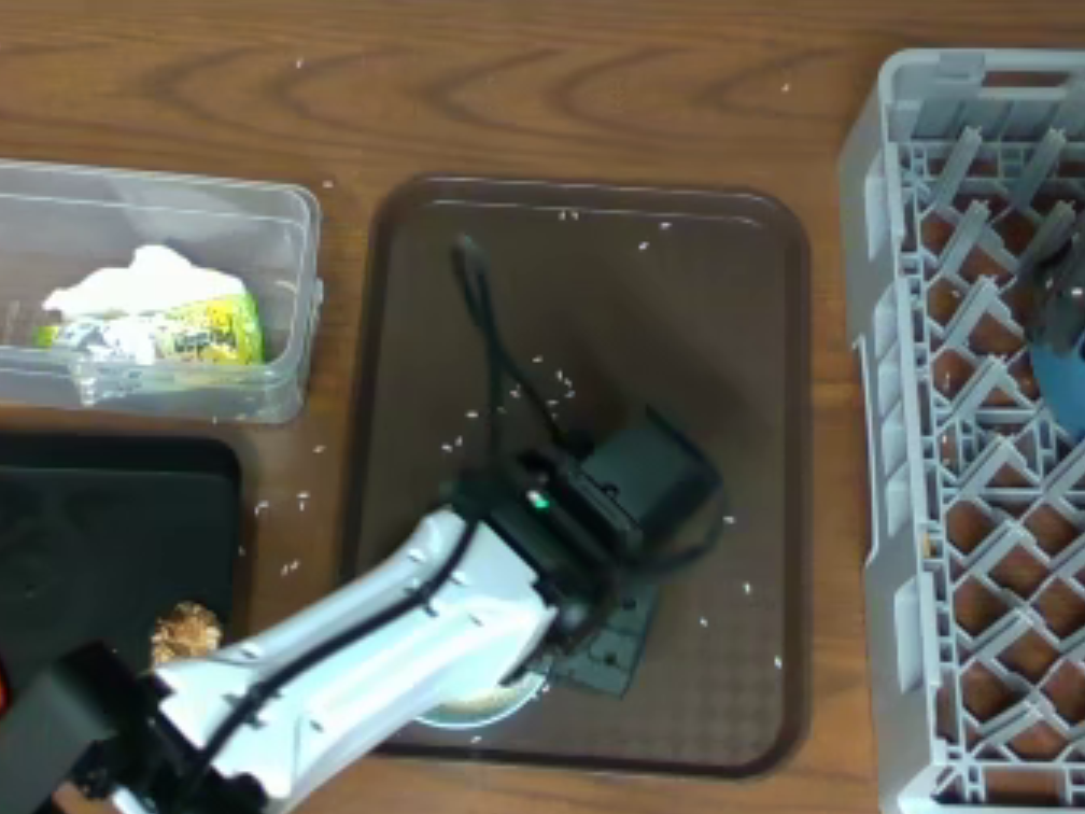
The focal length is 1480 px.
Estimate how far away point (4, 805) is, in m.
0.456
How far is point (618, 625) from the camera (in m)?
0.776
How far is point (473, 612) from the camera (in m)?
0.558
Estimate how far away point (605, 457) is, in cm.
66.9
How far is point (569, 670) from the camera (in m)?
0.775
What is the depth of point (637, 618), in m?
0.775
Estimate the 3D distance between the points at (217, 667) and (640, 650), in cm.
33.4
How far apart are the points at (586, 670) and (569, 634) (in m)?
0.170
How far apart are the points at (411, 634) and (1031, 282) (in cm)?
34.4
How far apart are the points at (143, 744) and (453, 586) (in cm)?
14.1
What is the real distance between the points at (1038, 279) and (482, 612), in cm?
30.9
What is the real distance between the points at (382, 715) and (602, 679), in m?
0.267
